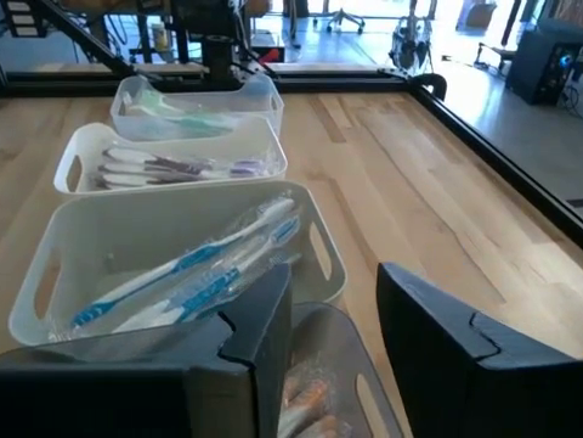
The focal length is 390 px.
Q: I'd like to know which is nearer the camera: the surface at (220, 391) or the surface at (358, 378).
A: The surface at (220, 391)
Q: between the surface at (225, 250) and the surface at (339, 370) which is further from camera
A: The surface at (225, 250)
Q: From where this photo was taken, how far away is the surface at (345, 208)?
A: 45 centimeters
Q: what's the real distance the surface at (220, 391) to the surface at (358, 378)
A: 19 centimeters
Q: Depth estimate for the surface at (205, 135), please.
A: 46 centimeters
